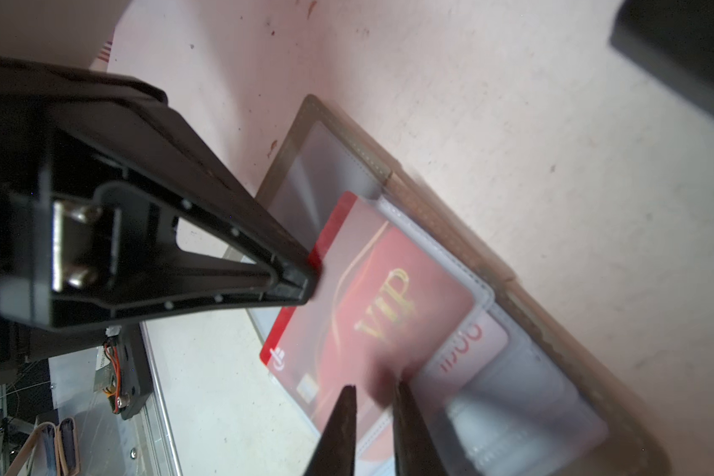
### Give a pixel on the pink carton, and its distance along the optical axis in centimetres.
Pink carton not found

### Guess how far the red credit card at (381,293) is from the lens.
9.5 centimetres

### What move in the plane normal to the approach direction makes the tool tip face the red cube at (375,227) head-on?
Not in this picture

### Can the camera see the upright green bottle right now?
No

